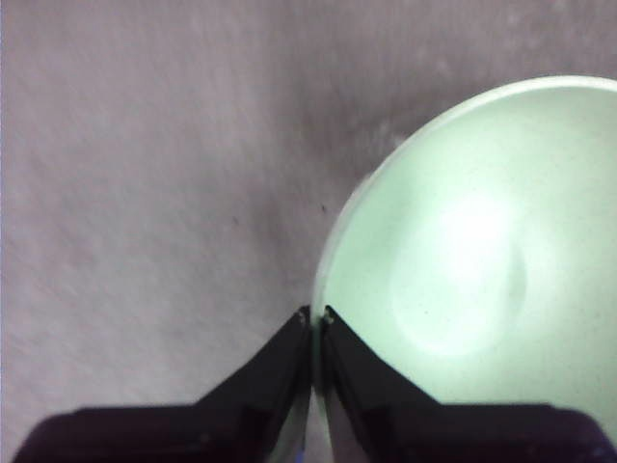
From where this photo was taken, how far away is the point at (477, 90)? (Unit: cm) A rough figure will do.
37
How far away does the point at (359, 272) sit from the point where this was shot? (Unit: cm) A rough figure will do.
16
Depth estimate for the point at (236, 164), please. (Unit: cm) A rough figure will do.
37
what is distance of the point at (101, 212) to the camera
(Unit: cm) A rough figure will do.
37
Is the point at (335, 149) less than 80 centimeters out from the lens? Return a boolean.
True
Give the depth of the point at (204, 89) relative to the camera. (Unit: cm) A rough figure will do.
39
How far off is the point at (335, 149) from the point at (101, 212)? (Unit: cm) A rough figure will do.
20
Estimate depth: the point at (298, 62). (Unit: cm) A rough figure will do.
38
